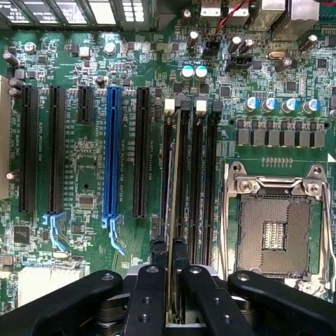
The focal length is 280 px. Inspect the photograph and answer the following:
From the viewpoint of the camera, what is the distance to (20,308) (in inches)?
3.05

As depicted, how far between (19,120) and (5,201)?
0.061 m

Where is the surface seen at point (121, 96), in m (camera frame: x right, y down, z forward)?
(-0.033, -0.051, 0.195)

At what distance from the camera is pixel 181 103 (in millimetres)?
179

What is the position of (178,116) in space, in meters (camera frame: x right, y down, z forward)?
(0.007, -0.035, 0.191)

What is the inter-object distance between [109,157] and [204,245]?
91 mm

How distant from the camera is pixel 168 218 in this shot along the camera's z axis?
0.637 feet

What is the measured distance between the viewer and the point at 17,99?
0.192m

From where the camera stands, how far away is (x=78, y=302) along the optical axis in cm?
8.5

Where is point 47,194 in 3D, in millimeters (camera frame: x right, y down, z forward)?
(-84, 18, 186)

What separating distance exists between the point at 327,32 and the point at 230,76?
0.075 metres

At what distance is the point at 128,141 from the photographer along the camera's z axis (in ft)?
0.646

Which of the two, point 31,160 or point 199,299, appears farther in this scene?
point 31,160

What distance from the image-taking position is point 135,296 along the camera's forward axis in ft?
0.288

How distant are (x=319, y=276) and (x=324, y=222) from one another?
3.8 centimetres

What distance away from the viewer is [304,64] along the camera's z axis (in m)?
0.202

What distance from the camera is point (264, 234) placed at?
0.655ft

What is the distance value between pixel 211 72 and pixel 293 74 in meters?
0.058

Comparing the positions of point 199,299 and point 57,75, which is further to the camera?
point 57,75

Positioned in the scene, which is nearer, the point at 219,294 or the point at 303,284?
the point at 219,294

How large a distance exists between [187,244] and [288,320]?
0.109m
